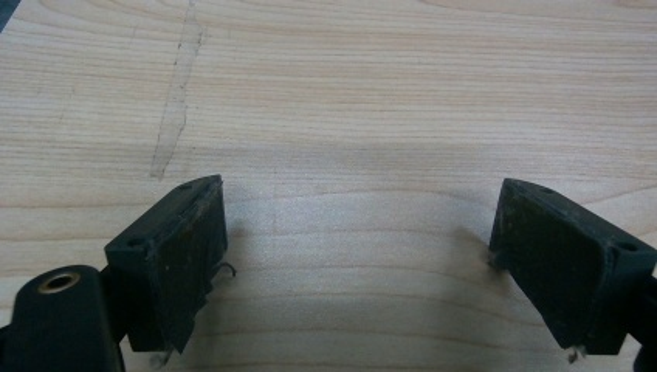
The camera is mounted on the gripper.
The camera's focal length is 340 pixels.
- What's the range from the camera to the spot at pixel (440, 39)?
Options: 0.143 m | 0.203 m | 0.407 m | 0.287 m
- 0.143 m
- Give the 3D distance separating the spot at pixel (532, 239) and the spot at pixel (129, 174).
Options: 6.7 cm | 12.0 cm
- 12.0 cm
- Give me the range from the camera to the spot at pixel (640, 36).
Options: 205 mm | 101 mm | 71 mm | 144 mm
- 144 mm
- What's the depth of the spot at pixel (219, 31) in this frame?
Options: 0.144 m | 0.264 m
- 0.144 m
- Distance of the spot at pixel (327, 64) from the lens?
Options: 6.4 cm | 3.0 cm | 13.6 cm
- 13.6 cm
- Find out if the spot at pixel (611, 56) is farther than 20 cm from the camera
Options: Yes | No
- No
